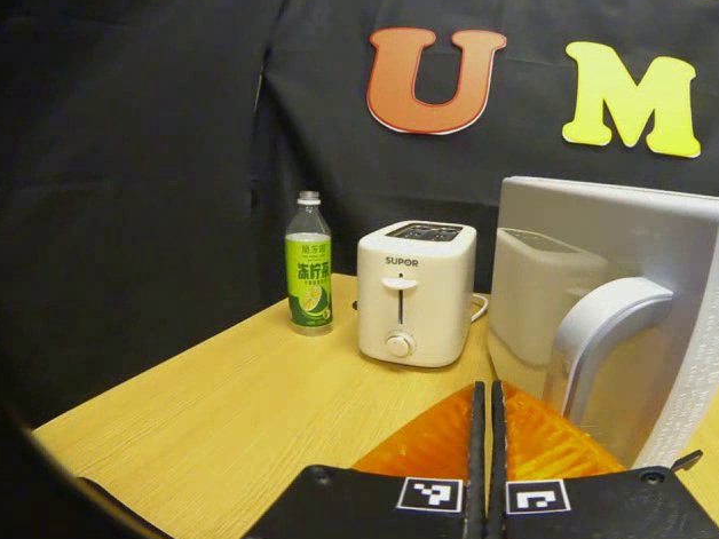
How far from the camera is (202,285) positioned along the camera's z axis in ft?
2.59

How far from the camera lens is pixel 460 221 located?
0.72 m

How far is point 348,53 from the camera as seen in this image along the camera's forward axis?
0.73 metres

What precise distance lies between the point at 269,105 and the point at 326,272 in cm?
58.6

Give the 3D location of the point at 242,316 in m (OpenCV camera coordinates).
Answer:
(-0.300, 0.134, 0.881)

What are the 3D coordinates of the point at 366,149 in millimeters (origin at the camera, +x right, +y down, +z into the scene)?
(4, -290, 761)

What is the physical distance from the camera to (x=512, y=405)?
12.2 centimetres

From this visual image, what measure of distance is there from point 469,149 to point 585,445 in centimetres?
71.4

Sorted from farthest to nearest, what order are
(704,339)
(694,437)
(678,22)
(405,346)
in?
1. (678,22)
2. (405,346)
3. (694,437)
4. (704,339)

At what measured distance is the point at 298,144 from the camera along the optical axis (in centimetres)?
81.0

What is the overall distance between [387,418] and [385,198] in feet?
1.84

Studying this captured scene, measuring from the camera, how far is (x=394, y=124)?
0.73 m

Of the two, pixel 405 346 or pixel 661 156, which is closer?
pixel 405 346

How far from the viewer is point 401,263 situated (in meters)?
0.37

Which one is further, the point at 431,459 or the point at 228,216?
the point at 228,216

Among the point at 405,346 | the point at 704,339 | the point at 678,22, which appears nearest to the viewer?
the point at 704,339

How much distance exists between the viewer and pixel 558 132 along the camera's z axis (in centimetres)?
62.0

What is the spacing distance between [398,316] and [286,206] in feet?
1.84

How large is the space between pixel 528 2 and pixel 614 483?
966 millimetres

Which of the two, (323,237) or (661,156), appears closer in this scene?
(323,237)

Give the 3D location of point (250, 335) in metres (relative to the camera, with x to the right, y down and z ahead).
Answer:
(-0.151, 0.099, 0.469)

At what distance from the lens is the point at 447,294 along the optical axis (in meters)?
0.38

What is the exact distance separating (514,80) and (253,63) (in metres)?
0.62
